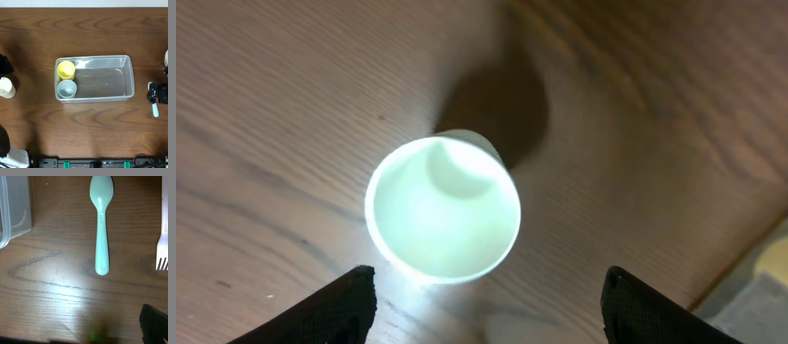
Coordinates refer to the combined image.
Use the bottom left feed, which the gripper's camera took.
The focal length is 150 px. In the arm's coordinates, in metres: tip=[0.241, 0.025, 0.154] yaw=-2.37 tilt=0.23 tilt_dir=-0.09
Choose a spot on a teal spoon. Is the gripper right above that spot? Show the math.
Teal spoon: at (101, 227)
Where the gripper would land: (80, 255)
Offset right in the picture ~ 0.030 m
Offset up in the picture ~ 0.046 m
Picture right, in the arm's axes = (cos(yaw), sin(yaw)) = (cos(-2.37), sin(-2.37)) = (-0.717, -0.697)
Picture up, in the arm's axes = (-sin(yaw), cos(yaw)) = (0.697, -0.717)
Move = offset right * picture right + offset up * picture up = 0.030 * (-0.717, -0.697) + 0.046 * (0.697, -0.717) = (0.011, -0.054) m
Goal = tip + move = (0.241, 0.025) + (0.011, -0.054) = (0.252, -0.029) m
Length of the move = sqrt(0.011**2 + (-0.054)**2) = 0.055 m
Lined up (within 0.02 m)? 0.055 >= 0.02, so no
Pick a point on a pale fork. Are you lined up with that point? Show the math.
Pale fork: at (167, 223)
Where the gripper would land: (80, 255)
Offset right in the picture ~ 0.123 m
Offset up in the picture ~ 0.055 m
Picture right, in the arm's axes = (cos(yaw), sin(yaw)) = (cos(-2.37), sin(-2.37)) = (-0.717, -0.697)
Picture up, in the arm's axes = (-sin(yaw), cos(yaw)) = (0.697, -0.717)
Move = offset right * picture right + offset up * picture up = 0.123 * (-0.717, -0.697) + 0.055 * (0.697, -0.717) = (-0.050, -0.125) m
Goal = tip + move = (0.241, 0.025) + (-0.050, -0.125) = (0.191, -0.100) m
Length of the move = sqrt((-0.050)**2 + (-0.125)**2) = 0.135 m
Lined up (within 0.02 m)? 0.135 >= 0.02, so no
